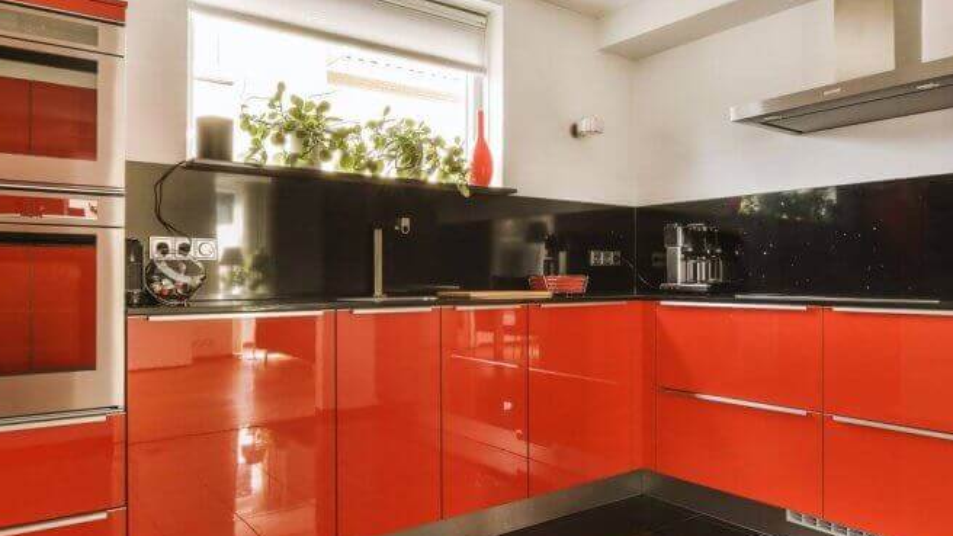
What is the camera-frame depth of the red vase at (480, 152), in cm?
336.5
